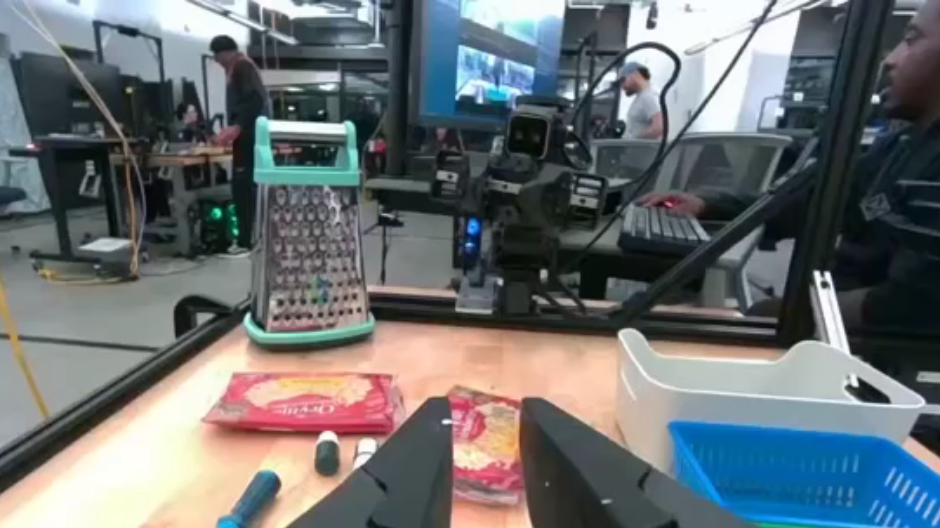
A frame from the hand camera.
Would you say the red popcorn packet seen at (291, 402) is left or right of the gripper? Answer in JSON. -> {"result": "left"}
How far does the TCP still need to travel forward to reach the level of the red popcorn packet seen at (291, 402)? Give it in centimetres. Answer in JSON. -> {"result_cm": 35.0}
